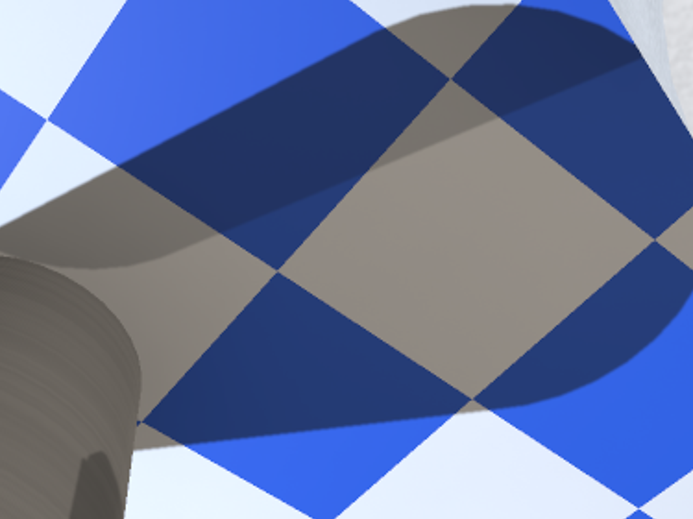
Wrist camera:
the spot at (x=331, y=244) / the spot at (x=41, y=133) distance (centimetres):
6.1
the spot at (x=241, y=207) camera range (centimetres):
19.6
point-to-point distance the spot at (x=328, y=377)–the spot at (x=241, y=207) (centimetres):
4.7
